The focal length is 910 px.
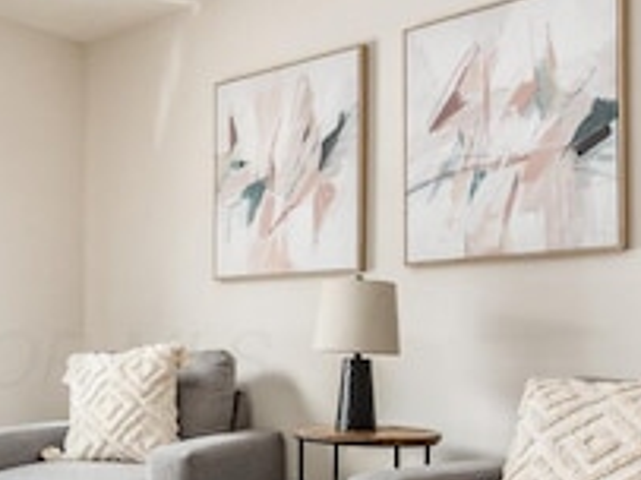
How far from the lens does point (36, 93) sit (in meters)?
4.29

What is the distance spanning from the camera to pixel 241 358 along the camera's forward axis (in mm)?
3930

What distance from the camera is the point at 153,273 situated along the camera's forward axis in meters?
4.22

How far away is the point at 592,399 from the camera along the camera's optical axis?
2.59 metres

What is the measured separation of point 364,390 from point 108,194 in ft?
6.16

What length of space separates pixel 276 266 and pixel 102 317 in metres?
1.07

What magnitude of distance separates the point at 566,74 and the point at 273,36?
1.23 meters

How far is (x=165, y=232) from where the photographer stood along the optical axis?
4.20m

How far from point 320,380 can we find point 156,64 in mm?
1686

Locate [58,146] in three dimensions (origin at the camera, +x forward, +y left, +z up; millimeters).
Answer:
(4376, 1278, 469)

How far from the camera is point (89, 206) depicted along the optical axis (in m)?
4.48

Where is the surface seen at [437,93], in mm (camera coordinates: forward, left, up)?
(3497, -364, 497)

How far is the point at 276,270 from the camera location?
12.5 feet

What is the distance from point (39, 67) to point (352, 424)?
2.37 m

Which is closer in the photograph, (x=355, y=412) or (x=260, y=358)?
(x=355, y=412)

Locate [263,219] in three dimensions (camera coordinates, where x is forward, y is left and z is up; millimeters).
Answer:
(3878, 253, 82)

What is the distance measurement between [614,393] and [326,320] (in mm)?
898

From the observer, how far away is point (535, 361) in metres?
3.25

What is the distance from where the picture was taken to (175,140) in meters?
4.21
